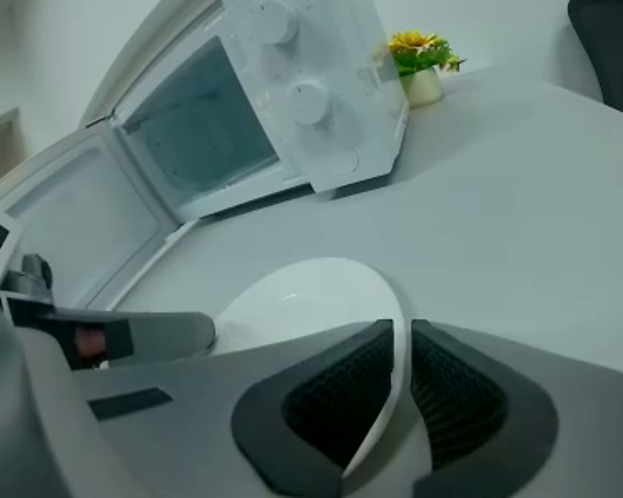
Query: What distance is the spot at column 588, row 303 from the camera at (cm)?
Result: 7.3
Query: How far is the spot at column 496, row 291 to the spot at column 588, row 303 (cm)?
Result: 4.8
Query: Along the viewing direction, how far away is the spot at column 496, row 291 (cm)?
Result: 11.0
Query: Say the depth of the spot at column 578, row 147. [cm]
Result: 12.8
